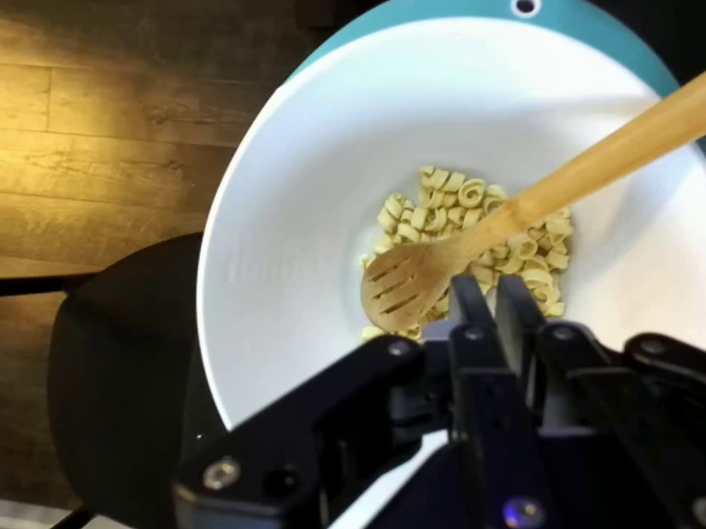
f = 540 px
From the lens, the spot at x=226, y=161 is about 1.25 m away.
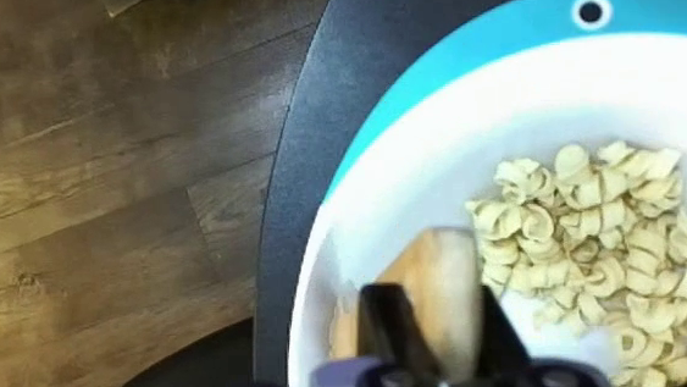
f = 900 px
From the lens, the spoon seen at x=448, y=270 is about 0.16 m away.
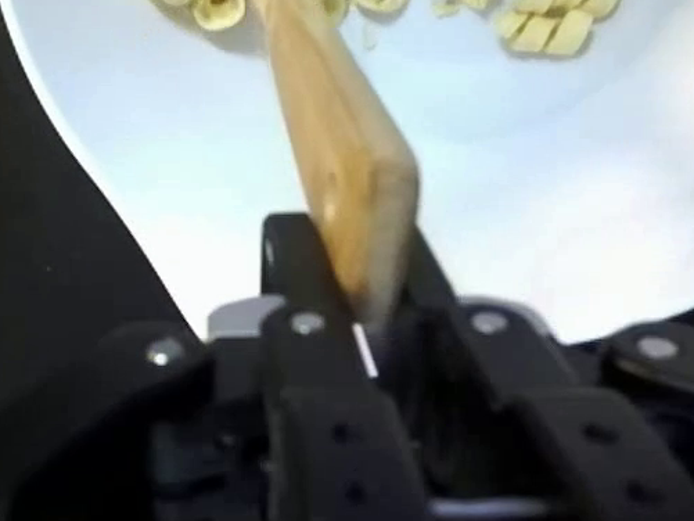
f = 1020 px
From the lens, the spot at x=420, y=324 is about 0.14 m away.
